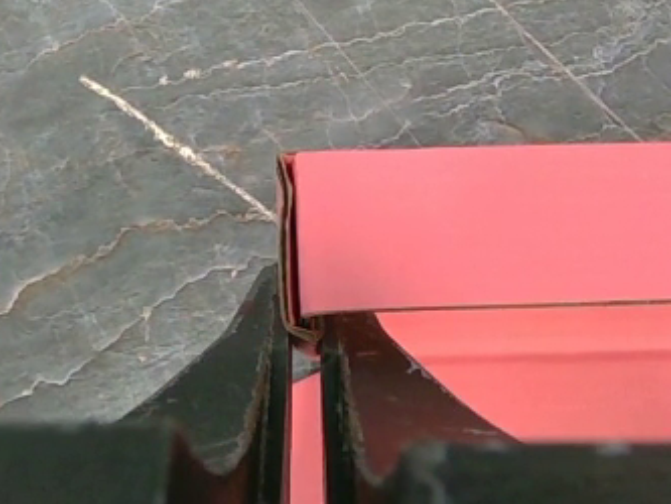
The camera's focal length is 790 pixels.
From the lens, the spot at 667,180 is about 10.5 centimeters away.
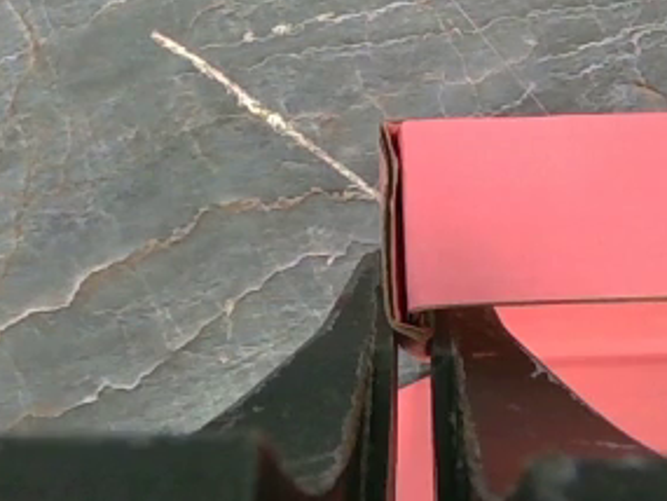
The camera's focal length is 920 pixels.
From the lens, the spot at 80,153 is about 19.9 centimeters away.
